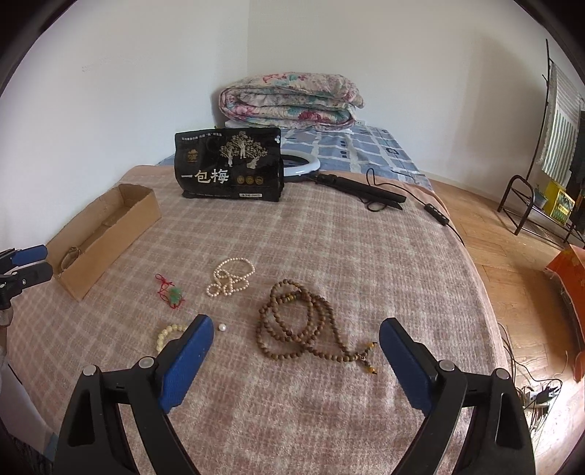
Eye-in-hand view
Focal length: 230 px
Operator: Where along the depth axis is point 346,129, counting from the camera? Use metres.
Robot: 1.054 metres
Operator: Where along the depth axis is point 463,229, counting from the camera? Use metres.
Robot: 1.021 metres
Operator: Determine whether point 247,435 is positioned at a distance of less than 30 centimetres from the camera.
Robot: yes
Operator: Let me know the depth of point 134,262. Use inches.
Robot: 12.2 inches
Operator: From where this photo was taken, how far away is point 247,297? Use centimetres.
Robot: 27.4 centimetres
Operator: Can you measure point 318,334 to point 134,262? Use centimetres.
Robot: 31.7 centimetres
